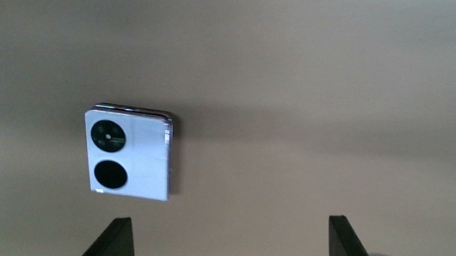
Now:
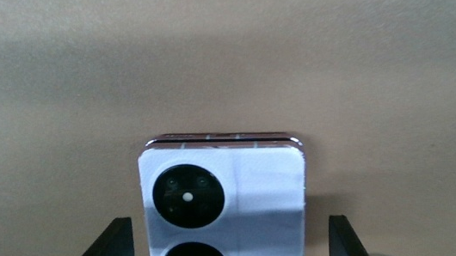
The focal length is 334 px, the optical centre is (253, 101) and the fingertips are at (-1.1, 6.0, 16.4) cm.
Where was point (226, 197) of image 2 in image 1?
[127, 139]
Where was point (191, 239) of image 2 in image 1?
[109, 158]
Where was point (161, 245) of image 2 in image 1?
[94, 159]
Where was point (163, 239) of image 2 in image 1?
[95, 156]
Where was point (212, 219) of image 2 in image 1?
[119, 149]
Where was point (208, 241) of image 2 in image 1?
[117, 160]
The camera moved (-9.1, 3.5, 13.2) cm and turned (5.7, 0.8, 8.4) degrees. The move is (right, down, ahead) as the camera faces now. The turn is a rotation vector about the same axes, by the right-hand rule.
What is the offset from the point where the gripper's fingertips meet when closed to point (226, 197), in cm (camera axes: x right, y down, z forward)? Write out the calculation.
In image 1: (127, 139)
Lens distortion: small
Without the rotation = (127, 139) rotated by (-5.7, -0.8, -8.4) degrees = (129, 192)
Parallax in x = 129 - 226 = -97 px
Pixels from centre = 129 - 253 = -124 px
Depth = (focal length × move right - pixels from centre × move ahead) / parallax = (334 × (-9.1) - (-124) × 13.2) / (-97) = (-3039.4 - (-1636.8)) / (-97) = -1402.6 / (-97) = 14.5 cm
Right of the camera = (x - centre x) × depth / focal length = (226 - 253) × 14.5 / 334 = -1.2 cm
Down from the camera = (y - centre y) × depth / focal length = (197 - 101) × 14.5 / 334 = 4.2 cm
Offset = (right, down, depth) - fingertips = (-1.2, 4.2, 14.5) - (-1.1, 6.0, 16.4) = (-0.1, -1.8, -1.9) cm
Is that point where the fingertips would close? no
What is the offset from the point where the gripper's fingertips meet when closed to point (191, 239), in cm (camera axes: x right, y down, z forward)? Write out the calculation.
In image 1: (109, 158)
Lens distortion: small
Without the rotation = (109, 158) rotated by (-5.7, -0.8, -8.4) degrees = (112, 215)
Parallax in x = 112 - 191 = -79 px
Pixels from centre = 112 - 253 = -141 px
Depth = (focal length × move right - pixels from centre × move ahead) / parallax = (334 × (-9.1) - (-141) × 13.2) / (-79) = (-3039.4 - (-1861.2)) / (-79) = -1178.2 / (-79) = 14.9 cm
Right of the camera = (x - centre x) × depth / focal length = (191 - 253) × 14.9 / 334 = -2.8 cm
Down from the camera = (y - centre y) × depth / focal length = (239 - 101) × 14.9 / 334 = 6.2 cm
Offset = (right, down, depth) - fingertips = (-2.8, 6.2, 14.9) - (-1.1, 6.0, 16.4) = (-1.7, 0.2, -1.5) cm
Is that point where the fingertips would close? yes
